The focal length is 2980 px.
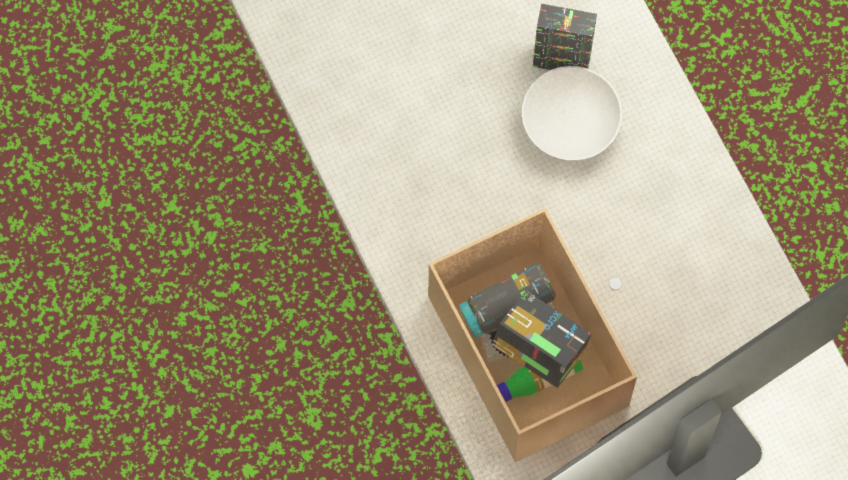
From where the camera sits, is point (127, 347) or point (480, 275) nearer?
point (480, 275)

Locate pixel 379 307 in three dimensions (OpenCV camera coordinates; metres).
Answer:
(-0.085, 0.128, 5.674)

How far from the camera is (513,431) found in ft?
14.70

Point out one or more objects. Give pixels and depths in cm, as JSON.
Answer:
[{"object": "jar", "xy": [504, 298], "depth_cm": 455.5}, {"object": "box", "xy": [563, 37], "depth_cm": 467.1}]

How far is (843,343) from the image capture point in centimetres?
565.5

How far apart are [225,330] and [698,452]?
139.3 cm

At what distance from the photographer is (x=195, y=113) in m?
5.80

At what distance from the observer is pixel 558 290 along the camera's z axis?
184.77 inches

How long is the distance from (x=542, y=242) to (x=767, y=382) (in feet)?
1.39

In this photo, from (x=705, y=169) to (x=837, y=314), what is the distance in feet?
1.47

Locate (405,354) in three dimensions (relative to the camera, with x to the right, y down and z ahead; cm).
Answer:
(-3.5, 21.7, 564.5)

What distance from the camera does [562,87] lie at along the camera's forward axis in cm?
478.7

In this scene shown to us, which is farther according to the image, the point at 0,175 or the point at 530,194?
the point at 0,175

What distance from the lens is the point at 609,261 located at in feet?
15.46

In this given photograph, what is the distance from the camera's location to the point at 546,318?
4486 millimetres

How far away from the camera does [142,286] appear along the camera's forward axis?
568.6cm

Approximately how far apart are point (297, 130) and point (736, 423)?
0.84 meters

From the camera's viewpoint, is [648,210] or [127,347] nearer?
[648,210]
